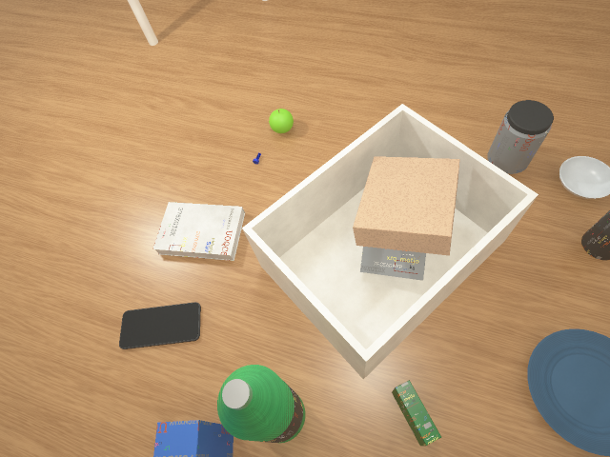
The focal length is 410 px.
Query: The book seen at x=200, y=230 vs the box seen at x=408, y=205: is the first one nearer the camera?
(1) No (2) Yes
Result: (1) No
Query: How far back is the point at x=83, y=93 relative to the bowl seen at x=585, y=177, as seen by the camera?
(1) 16.9 cm (2) 30.2 cm (3) 9.4 cm (4) 5.3 cm
Result: (2) 30.2 cm
Query: Which has more distance from the camera: the point at x=370, y=67 or the point at x=481, y=248?
(1) the point at x=370, y=67 (2) the point at x=481, y=248
Result: (1) the point at x=370, y=67
Query: distance camera the point at x=604, y=254
(1) 76.1 cm (2) 157.5 cm (3) 36.8 cm (4) 17.8 cm
Result: (1) 76.1 cm
Query: How far away does the point at x=351, y=123 sit from the point where this was shot?
(1) 101.3 cm (2) 48.6 cm
Result: (1) 101.3 cm
